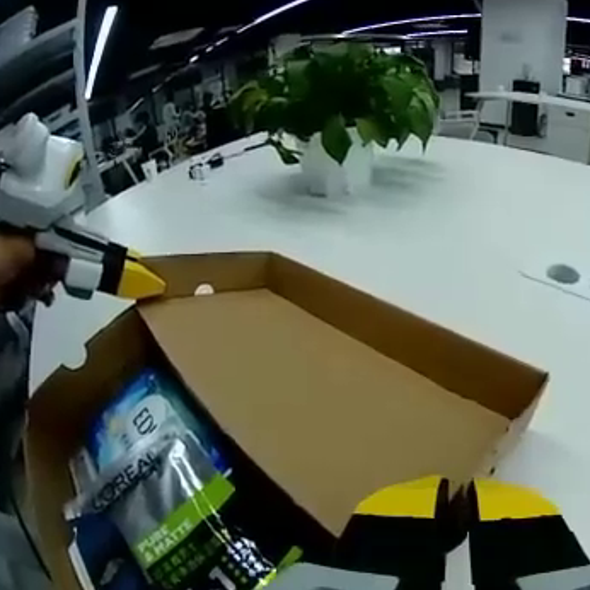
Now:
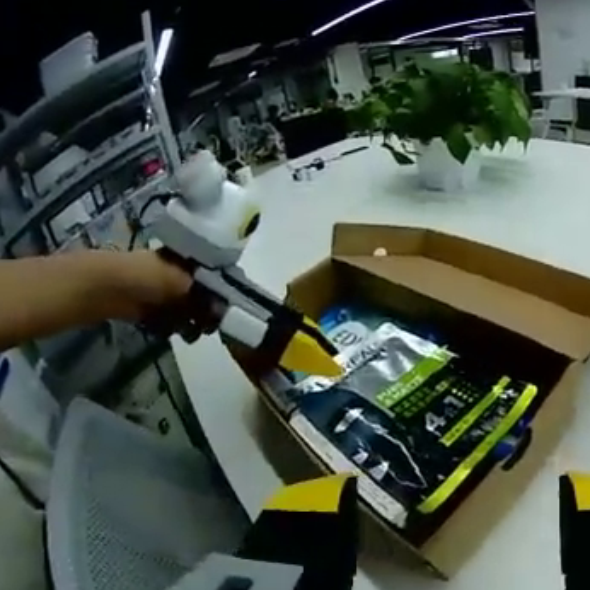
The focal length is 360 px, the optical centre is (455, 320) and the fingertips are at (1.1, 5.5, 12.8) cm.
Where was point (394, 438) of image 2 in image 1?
out of view
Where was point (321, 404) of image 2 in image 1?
[90, 537]
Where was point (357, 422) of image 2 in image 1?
[118, 577]
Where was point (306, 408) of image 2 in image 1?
[80, 536]
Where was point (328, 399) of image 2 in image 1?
[96, 531]
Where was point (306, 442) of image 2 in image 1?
[81, 584]
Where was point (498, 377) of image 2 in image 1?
[287, 547]
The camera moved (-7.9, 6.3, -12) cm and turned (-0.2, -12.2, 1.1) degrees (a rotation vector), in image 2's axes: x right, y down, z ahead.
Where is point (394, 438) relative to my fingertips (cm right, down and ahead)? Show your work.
Same point in image 1: out of view, so can't triangulate
Depth ≈ 22.1 cm
Right of the camera ≈ -3.9 cm
Down from the camera ≈ 7.6 cm
From the fingertips = (right, down, depth) - fingertips = (-3.9, 7.6, 22.1) - (1.1, 5.5, 12.8) = (-5.0, 2.1, 9.3) cm
Between the fingers? no
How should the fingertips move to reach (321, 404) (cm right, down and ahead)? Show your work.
Same point in image 1: (90, 537)
Lens distortion: too large to triangulate
Depth ≈ 25.1 cm
Right of the camera ≈ -10.0 cm
Down from the camera ≈ 6.3 cm
From the fingertips = (right, down, depth) - fingertips = (-10.0, 6.3, 25.1) - (1.1, 5.5, 12.8) = (-11.1, 0.8, 12.3) cm
Between the fingers? no
